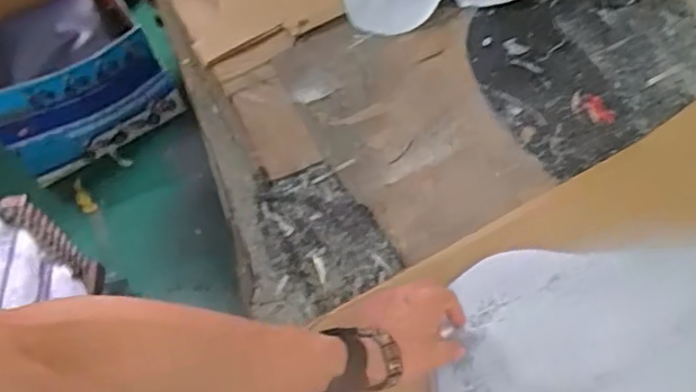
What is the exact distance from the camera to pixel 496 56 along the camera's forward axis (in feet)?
2.90

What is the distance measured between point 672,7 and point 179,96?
1.50 m

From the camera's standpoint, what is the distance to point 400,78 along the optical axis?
892mm

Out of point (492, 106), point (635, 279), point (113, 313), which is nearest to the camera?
point (113, 313)

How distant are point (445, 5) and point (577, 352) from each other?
553 mm

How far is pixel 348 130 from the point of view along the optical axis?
873 millimetres

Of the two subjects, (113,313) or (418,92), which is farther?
(418,92)

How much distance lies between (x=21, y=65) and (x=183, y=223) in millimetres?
588

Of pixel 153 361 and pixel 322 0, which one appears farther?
pixel 322 0

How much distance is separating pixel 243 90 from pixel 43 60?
113.3 centimetres

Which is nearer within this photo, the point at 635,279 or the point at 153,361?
the point at 153,361

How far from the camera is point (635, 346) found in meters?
0.61

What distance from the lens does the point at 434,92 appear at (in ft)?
2.86

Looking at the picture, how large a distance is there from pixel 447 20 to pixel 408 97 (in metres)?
0.15

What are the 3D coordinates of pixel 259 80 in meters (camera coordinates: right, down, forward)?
(-0.123, -0.167, 0.956)

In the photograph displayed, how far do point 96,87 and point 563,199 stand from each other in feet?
4.63

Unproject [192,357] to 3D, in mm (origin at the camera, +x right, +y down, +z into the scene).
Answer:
(-94, 101, 414)

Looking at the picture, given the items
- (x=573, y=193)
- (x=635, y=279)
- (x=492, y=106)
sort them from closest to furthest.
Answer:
(x=635, y=279)
(x=573, y=193)
(x=492, y=106)

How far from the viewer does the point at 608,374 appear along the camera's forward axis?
0.60 metres

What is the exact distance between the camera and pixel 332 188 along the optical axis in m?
0.84

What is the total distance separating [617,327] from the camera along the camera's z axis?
0.62 meters

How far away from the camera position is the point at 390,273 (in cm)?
76.0

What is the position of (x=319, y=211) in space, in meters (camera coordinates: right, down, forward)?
(-0.033, 0.020, 0.822)
